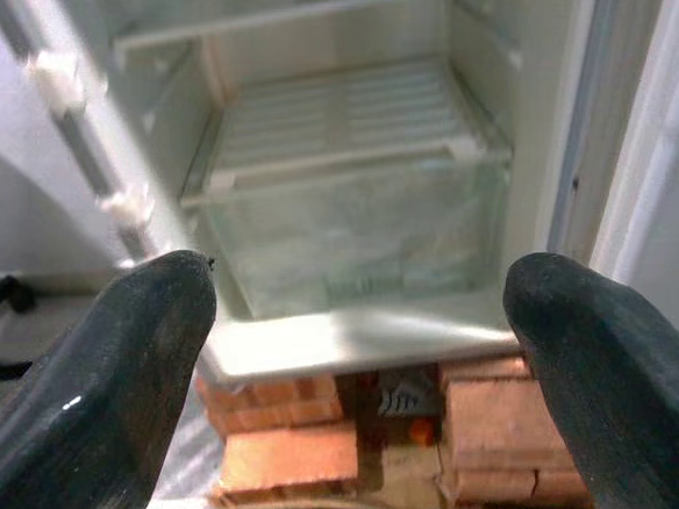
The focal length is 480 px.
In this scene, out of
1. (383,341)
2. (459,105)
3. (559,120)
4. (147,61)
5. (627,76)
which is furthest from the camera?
(383,341)

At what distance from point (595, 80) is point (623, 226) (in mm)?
112

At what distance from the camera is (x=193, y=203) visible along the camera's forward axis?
0.551 metres

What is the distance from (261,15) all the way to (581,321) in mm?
433

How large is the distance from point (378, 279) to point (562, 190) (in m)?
0.291

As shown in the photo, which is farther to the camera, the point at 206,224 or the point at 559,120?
the point at 206,224

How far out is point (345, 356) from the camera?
0.642 meters

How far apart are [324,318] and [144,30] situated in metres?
0.426

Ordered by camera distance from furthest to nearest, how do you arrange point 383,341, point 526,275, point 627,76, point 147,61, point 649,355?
point 383,341, point 147,61, point 627,76, point 526,275, point 649,355

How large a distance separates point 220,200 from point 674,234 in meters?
0.436

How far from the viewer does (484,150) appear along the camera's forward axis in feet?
1.711

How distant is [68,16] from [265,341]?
1.485 feet

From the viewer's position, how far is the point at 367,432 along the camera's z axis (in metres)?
0.807

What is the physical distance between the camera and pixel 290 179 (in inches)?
21.37

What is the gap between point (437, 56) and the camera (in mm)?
697

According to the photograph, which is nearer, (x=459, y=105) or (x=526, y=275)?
(x=526, y=275)

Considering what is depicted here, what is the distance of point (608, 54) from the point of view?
0.333 metres

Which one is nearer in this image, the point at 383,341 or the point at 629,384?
the point at 629,384

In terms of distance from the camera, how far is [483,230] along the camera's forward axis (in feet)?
2.012

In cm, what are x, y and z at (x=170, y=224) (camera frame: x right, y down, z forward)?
(-18.8, -3.3, 51.7)

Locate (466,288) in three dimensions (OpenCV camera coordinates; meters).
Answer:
(0.183, 0.050, 0.684)

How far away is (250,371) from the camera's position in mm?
647

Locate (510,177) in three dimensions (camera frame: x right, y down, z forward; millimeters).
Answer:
(198, -90, 549)
